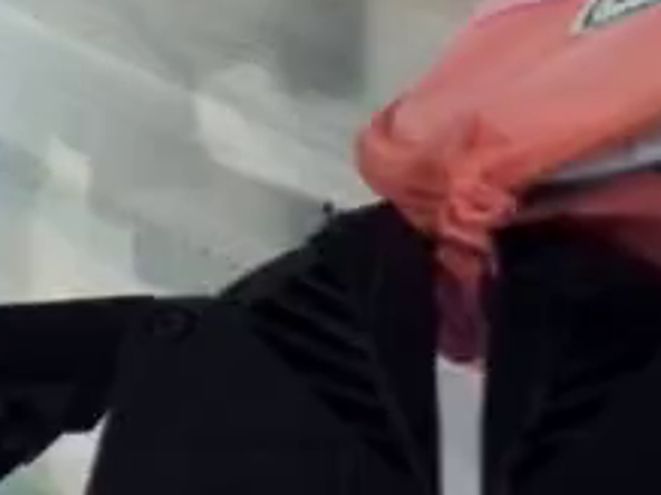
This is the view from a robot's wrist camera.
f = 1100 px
How far does pixel 131,405 lie from the point of view of this shot?
[A] 6 inches [B] 21 inches [C] 11 inches [D] 42 inches
Answer: A
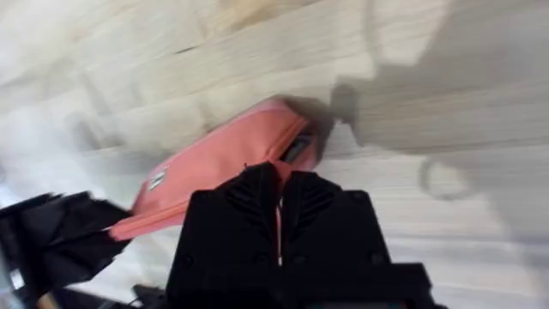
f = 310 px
How far does pixel 194,209 lie from the point of view of this shot?
[A] 10 inches [B] 19 inches [C] 6 inches
Answer: C
